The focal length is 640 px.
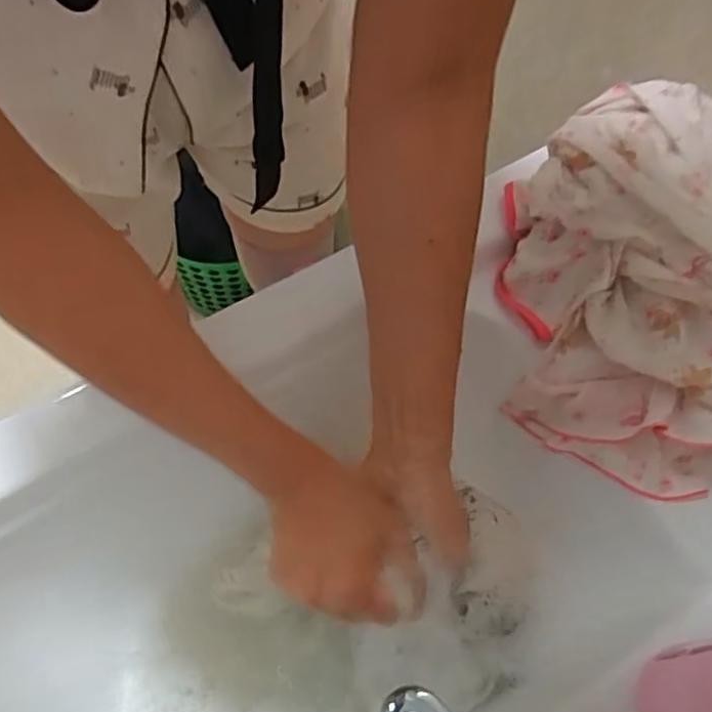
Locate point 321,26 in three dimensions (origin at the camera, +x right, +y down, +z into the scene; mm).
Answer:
(-32, -269, 579)

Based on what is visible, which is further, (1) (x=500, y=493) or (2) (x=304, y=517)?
(1) (x=500, y=493)

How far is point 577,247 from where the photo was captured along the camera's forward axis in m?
0.498

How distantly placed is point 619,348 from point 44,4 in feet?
1.425

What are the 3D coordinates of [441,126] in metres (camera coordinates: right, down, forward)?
(0.043, -0.116, 0.358)

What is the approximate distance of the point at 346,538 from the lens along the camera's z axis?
0.392 m

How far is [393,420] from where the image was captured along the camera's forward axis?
424mm

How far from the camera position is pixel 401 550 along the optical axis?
402 mm

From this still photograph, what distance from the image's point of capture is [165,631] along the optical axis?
482 mm

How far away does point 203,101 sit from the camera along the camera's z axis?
50.9cm

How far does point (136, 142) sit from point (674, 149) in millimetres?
383

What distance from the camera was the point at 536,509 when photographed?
1.666 ft

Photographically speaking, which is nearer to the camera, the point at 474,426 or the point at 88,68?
the point at 88,68

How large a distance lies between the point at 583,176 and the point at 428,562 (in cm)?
29.5

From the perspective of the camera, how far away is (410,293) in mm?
402

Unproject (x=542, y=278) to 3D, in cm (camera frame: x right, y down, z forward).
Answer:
(14.2, -5.6, 51.7)

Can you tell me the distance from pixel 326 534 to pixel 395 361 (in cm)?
12.0

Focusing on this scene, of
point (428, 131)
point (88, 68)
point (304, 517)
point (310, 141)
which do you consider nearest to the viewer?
point (428, 131)

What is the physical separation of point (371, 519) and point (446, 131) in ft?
0.745

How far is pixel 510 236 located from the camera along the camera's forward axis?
20.91 inches

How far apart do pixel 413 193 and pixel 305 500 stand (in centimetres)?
19.4

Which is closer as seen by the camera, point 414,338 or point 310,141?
point 414,338

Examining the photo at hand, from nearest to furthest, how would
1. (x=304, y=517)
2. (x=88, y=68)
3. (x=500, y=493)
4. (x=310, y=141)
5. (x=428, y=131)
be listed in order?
(x=428, y=131), (x=304, y=517), (x=88, y=68), (x=500, y=493), (x=310, y=141)
